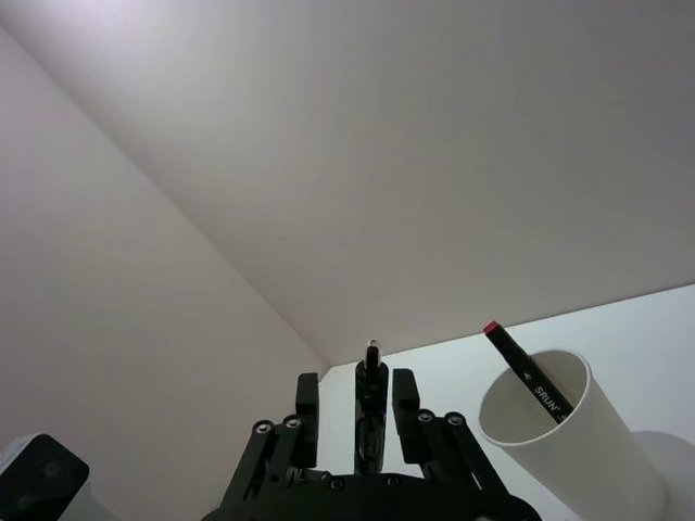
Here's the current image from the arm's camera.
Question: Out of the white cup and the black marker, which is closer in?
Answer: the white cup

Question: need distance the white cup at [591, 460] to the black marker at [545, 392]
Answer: 2.3 in

